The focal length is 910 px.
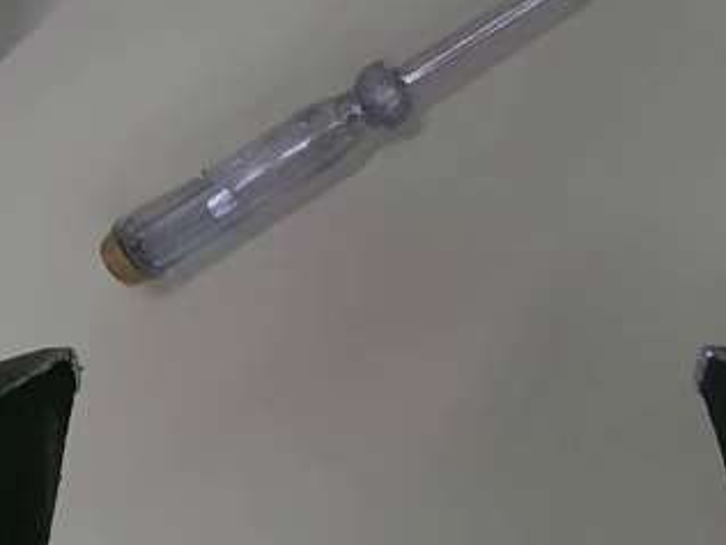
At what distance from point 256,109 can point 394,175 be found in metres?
0.033

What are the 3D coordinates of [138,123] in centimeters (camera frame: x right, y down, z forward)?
(-4.9, -3.3, 19.8)

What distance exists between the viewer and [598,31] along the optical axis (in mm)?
178

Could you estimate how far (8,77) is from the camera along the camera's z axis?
20.4 cm

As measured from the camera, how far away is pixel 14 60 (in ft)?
0.669

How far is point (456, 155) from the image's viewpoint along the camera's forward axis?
18.5cm

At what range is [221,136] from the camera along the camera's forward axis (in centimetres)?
19.5

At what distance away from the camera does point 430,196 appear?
18.6cm

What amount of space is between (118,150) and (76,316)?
3.8 centimetres

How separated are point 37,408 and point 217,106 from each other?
0.117 metres

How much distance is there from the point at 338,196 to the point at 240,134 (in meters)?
0.026

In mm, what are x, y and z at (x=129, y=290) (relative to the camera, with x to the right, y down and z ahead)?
(-52, 4, 199)

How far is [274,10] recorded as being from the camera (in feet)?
0.626

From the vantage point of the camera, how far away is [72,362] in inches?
4.02

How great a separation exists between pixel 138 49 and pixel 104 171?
0.091 feet

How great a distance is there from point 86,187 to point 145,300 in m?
0.029

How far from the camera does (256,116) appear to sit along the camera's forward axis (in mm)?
193

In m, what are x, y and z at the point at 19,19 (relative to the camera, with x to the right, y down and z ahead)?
(-0.079, -0.058, 0.203)
